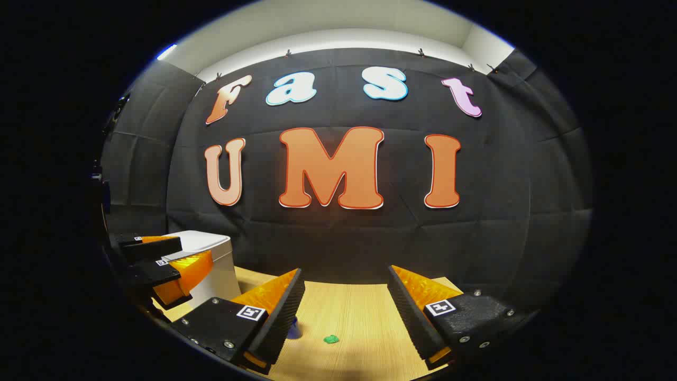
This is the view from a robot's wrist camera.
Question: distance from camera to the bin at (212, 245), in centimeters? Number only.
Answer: 34.2

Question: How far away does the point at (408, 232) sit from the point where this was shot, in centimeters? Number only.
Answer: 58.9

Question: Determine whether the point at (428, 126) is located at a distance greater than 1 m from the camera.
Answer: no

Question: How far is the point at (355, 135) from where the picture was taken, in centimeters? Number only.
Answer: 56.7

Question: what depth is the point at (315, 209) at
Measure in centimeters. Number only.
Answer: 60.3

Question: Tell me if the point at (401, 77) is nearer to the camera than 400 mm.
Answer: no

